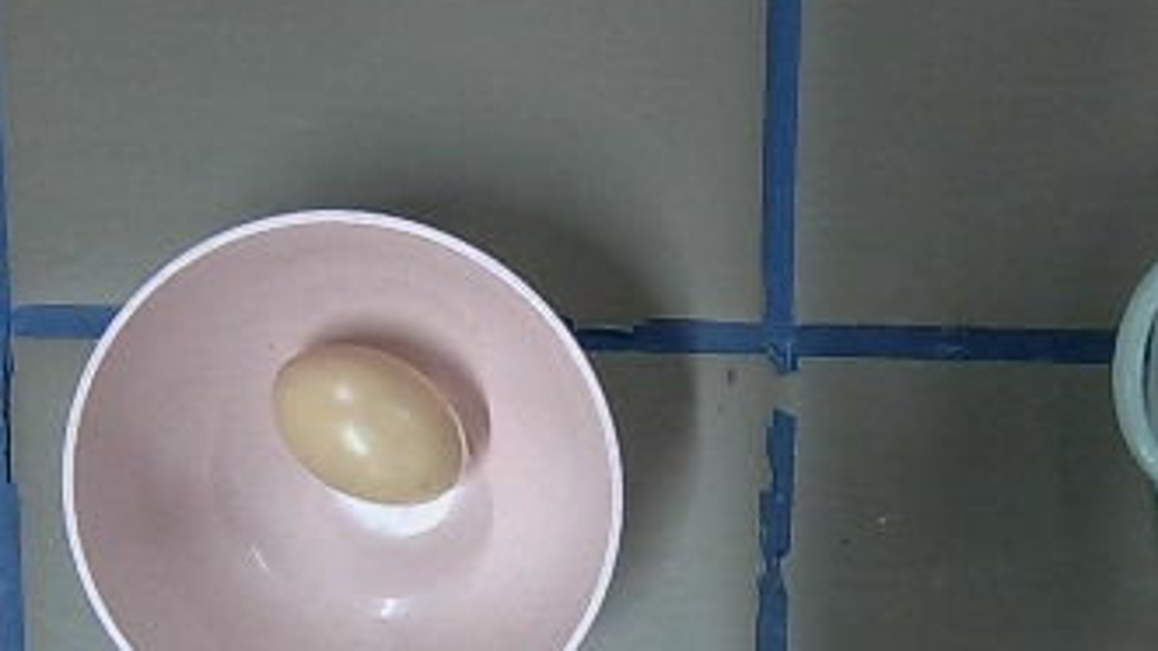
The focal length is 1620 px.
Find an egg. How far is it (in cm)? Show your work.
Pixel: (365, 425)
Opposite edges: (278, 423), (460, 423)
Apparent size = 460 - 278 = 182 px
Real size ≈ 5.2 cm
Distance = focal length × real size / apparent size = 1620 × 5.2 / 182 = 46.3 cm
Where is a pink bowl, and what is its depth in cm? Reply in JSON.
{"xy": [327, 628], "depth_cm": 49.3}
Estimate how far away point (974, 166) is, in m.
0.483
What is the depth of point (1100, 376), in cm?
49.3
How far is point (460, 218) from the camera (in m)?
0.487
